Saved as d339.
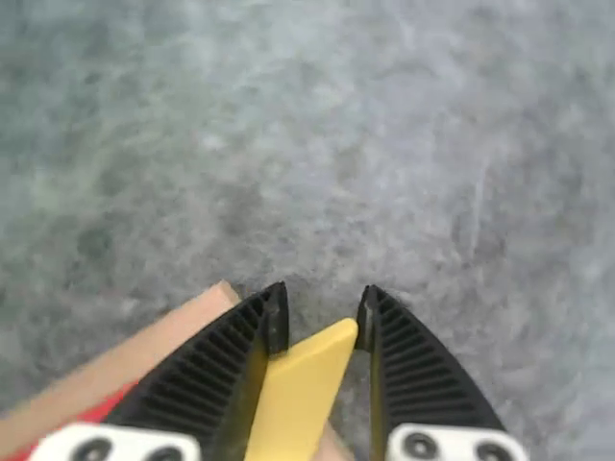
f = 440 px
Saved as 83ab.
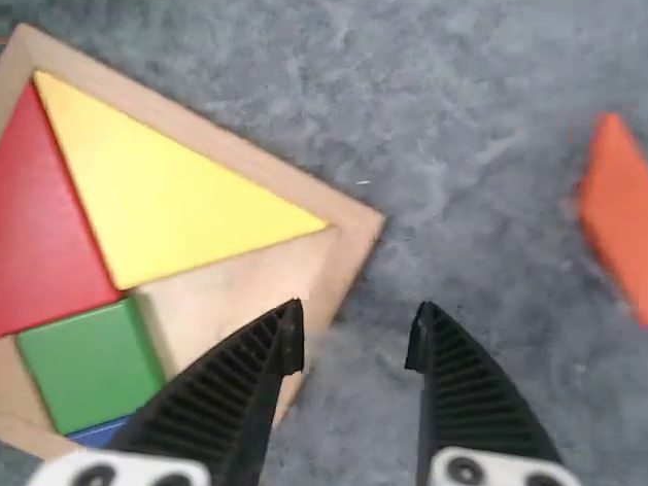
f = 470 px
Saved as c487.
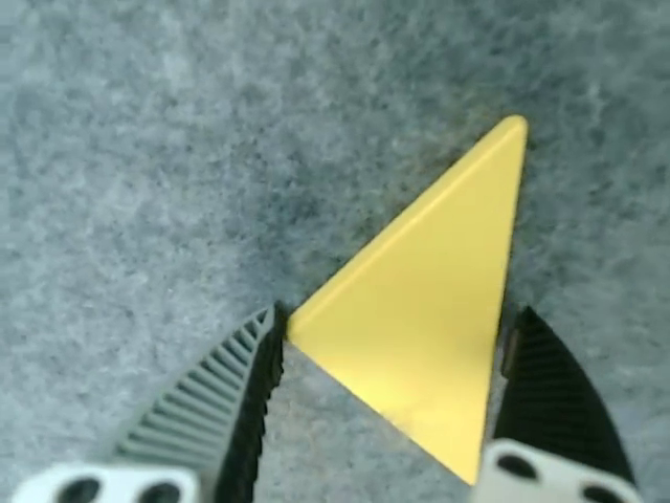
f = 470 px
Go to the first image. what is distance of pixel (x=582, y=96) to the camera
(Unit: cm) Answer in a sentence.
The estimated depth of pixel (x=582, y=96) from the camera is 12.8 centimetres.
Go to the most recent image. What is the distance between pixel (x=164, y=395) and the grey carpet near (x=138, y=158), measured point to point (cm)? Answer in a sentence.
The actual distance between pixel (x=164, y=395) and the grey carpet near (x=138, y=158) is close to 5.3 centimetres.
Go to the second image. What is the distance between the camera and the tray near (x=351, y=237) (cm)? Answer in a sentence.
Looking through the camera, the tray near (x=351, y=237) is about 15.7 centimetres away.
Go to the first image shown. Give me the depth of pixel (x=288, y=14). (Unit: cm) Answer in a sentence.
Along the camera's viewing axis, pixel (x=288, y=14) is 11.8 centimetres out.
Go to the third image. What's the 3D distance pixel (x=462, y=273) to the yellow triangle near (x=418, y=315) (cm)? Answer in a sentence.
A straight line from pixel (x=462, y=273) to the yellow triangle near (x=418, y=315) would be 1.5 centimetres long.
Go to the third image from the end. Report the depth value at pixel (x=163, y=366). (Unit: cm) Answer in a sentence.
The depth of pixel (x=163, y=366) is 9.3 centimetres.
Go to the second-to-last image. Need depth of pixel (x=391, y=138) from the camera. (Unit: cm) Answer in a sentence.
The photo places pixel (x=391, y=138) at a depth of 15.6 centimetres.
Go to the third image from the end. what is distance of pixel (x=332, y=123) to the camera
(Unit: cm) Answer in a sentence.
Along the camera's viewing axis, pixel (x=332, y=123) is 12.4 centimetres out.
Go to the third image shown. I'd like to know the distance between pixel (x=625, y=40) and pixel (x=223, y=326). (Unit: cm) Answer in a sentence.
A string stretched from pixel (x=625, y=40) to pixel (x=223, y=326) would measure 11.7 centimetres.
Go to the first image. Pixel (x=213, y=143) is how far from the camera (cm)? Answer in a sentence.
Looking through the camera, pixel (x=213, y=143) is about 12.2 centimetres away.
